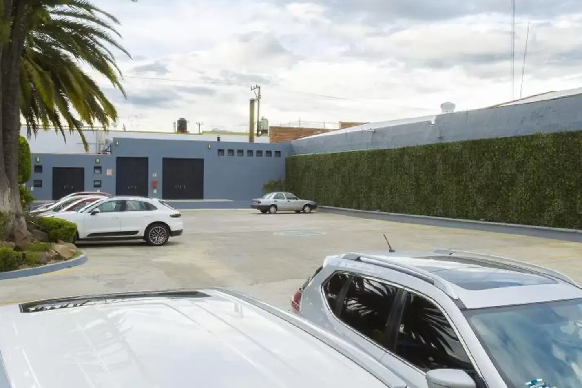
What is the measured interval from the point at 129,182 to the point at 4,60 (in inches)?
1069

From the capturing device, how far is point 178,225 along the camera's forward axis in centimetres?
1941

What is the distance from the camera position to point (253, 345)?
2.20m

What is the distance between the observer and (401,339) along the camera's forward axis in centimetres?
400

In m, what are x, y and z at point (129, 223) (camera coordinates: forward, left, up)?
(18.87, 4.61, -0.82)

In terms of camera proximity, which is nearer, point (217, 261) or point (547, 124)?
point (217, 261)

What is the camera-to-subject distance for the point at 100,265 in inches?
581

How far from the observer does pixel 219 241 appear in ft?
65.7

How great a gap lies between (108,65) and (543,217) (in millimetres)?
15103

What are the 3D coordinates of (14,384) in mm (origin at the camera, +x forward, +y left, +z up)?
(1886, 772, -530)

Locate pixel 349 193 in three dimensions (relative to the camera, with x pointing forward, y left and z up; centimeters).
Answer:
(3532, -322, 6)

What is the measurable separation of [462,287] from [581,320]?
707mm

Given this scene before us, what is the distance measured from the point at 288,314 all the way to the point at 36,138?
4722cm

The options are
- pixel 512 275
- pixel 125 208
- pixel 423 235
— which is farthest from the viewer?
pixel 423 235

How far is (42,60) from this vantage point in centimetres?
2061

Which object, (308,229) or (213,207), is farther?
(213,207)

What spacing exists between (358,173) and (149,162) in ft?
52.1

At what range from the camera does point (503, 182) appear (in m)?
23.5

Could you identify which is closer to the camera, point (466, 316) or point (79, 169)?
point (466, 316)

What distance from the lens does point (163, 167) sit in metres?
43.6

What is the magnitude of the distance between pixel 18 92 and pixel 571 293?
1543 centimetres

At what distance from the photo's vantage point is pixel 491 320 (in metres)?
3.64

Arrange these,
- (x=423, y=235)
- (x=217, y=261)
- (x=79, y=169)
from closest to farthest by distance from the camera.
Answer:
(x=217, y=261) → (x=423, y=235) → (x=79, y=169)
